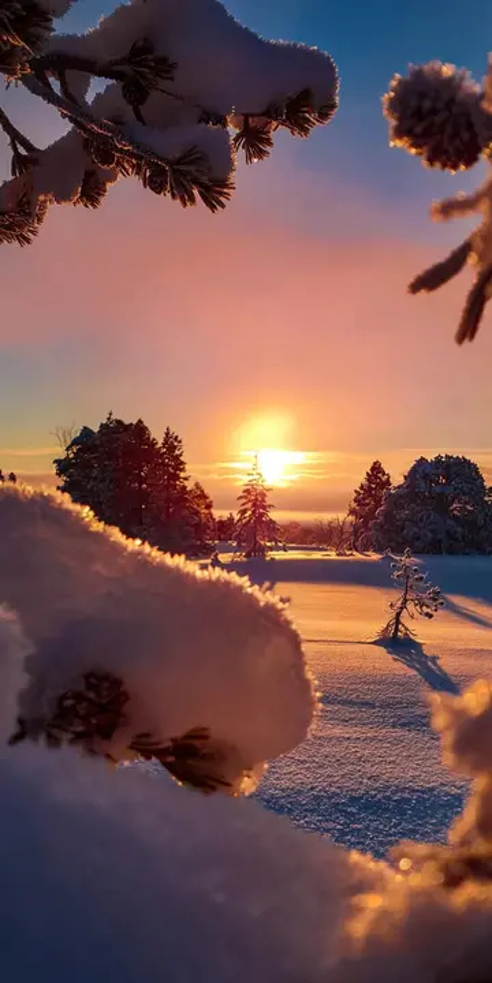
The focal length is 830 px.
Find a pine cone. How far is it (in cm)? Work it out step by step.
Position in the image: (436, 115)
Edge pixels: (410, 70), (466, 168)
Size in the image = √((466 − 410)² + (168 − 70)²) = 113 px
True size ≈ 5.5 cm
Distance = focal length × true size ÷ size in the image = 830 × 5.5 ÷ 113 = 40.4 cm
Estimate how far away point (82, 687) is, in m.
0.397
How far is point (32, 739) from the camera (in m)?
0.398
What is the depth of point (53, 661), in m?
0.397
